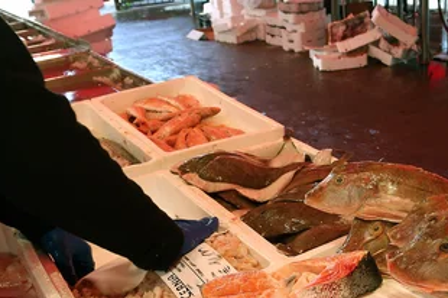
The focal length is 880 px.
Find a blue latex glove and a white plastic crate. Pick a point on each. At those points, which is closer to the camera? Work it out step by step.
Blue latex glove: pixel (68, 253), depth ≈ 132.9 cm
White plastic crate: pixel (207, 97), depth ≈ 200.9 cm
Compare the depths: 132.9 < 200.9
Closer to the camera: blue latex glove
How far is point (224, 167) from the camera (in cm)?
150.5
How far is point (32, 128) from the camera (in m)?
0.995
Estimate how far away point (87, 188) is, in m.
1.056
